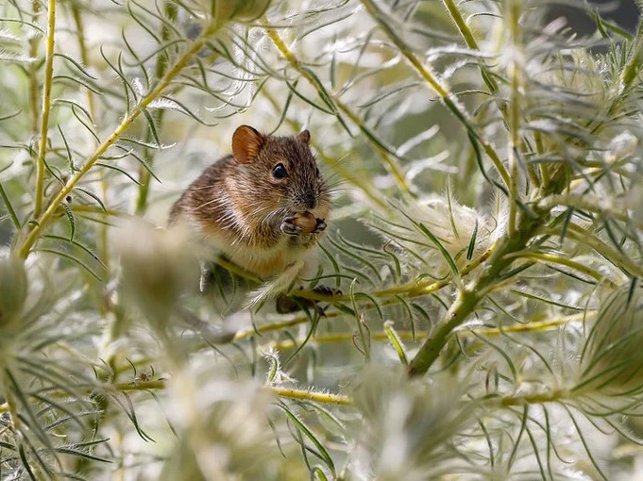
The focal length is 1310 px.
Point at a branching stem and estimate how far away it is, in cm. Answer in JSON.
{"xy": [115, 136], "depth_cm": 41.6}
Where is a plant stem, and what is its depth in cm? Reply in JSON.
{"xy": [409, 337], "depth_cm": 47.2}
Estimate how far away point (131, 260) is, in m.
0.329
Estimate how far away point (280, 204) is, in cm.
60.5
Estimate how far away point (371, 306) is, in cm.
45.9
